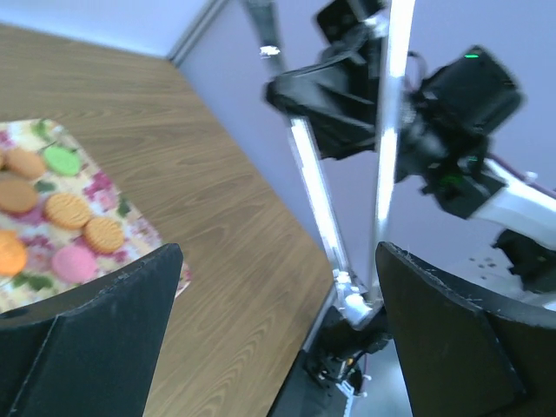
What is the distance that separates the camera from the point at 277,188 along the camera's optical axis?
914 mm

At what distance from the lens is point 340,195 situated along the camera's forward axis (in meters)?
0.87

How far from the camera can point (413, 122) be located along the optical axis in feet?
1.00

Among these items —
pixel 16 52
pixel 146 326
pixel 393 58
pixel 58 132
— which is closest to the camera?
pixel 146 326

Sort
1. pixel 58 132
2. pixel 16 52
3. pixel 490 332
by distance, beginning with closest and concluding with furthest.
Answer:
pixel 490 332, pixel 58 132, pixel 16 52

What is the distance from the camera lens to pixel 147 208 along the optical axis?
0.52 m

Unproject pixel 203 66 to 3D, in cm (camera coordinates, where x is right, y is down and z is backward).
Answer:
(-20.9, -39.0, -91.0)

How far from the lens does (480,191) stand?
13.28 inches

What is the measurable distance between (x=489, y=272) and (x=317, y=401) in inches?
12.89

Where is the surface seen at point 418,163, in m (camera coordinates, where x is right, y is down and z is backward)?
(0.135, -0.046, -0.332)

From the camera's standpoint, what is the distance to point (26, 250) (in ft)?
1.14

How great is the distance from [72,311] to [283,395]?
0.49m

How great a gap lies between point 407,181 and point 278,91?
0.66m

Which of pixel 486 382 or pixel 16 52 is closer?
pixel 486 382

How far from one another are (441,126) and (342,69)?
0.392 feet

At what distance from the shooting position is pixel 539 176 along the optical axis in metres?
0.73

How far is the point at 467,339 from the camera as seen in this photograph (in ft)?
0.26

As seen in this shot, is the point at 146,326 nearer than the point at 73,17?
Yes

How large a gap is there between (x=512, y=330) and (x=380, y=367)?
0.76m

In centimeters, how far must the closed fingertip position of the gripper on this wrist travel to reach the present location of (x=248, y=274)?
47.0

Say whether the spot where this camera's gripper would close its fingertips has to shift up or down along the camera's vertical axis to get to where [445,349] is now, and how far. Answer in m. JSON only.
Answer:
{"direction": "down", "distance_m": 0.019}

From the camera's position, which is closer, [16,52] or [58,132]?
[58,132]

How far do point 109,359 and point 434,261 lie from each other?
85.7 centimetres

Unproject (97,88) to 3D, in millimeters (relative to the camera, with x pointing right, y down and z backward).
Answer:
(-329, -220, -603)

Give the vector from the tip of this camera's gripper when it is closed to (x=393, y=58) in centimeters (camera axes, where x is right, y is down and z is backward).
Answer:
(5.7, -9.3, -1.7)

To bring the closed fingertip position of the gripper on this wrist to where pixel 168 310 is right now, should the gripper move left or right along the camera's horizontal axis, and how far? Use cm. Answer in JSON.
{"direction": "left", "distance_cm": 4.4}

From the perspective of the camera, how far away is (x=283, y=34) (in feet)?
2.69
